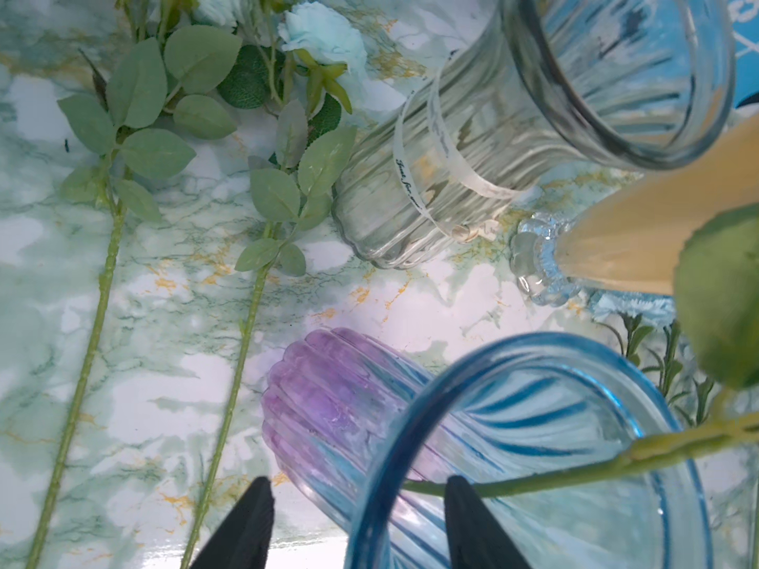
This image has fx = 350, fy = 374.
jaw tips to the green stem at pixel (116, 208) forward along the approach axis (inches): 6.7
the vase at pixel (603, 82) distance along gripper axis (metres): 0.112
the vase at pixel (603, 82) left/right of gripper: right
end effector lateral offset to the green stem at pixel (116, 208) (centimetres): left: 15.6
